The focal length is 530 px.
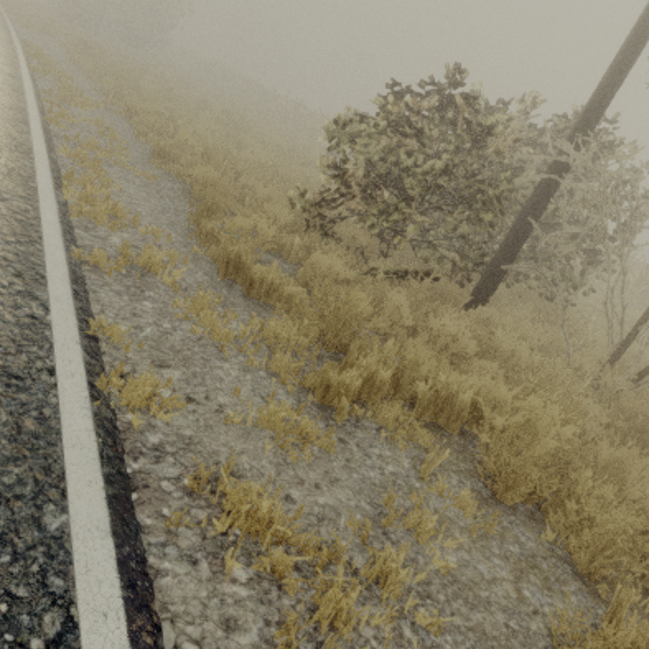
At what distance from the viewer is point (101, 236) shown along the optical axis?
5.15 m

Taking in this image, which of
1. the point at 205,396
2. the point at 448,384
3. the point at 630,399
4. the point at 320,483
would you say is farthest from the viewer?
the point at 630,399

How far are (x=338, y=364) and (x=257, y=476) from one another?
5.71ft

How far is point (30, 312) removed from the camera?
10.8ft

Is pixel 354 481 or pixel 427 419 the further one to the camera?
pixel 427 419

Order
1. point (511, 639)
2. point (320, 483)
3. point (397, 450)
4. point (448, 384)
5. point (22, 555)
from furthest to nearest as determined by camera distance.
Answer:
point (448, 384)
point (397, 450)
point (320, 483)
point (511, 639)
point (22, 555)

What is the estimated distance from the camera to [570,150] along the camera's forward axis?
6.34 metres

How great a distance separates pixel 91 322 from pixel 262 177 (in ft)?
22.9

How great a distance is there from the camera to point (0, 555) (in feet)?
6.31

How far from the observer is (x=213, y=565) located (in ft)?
8.15

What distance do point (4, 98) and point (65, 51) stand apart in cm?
1435

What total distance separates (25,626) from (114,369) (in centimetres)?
178

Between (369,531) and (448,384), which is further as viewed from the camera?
(448,384)

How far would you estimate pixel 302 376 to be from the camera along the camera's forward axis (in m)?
4.44

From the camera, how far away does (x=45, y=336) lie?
314cm

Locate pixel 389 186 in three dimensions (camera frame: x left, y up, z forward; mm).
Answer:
(-943, 2059, 7746)

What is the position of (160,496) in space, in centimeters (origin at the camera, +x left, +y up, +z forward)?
(83, -85, 266)

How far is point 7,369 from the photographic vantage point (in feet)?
9.00

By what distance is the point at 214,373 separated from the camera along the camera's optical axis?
3.92 meters

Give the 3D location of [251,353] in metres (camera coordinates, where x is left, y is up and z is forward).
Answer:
(0.62, -0.22, 4.37)

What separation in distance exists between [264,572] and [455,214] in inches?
253

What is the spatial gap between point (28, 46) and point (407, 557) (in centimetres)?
1906

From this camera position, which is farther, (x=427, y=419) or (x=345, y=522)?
(x=427, y=419)
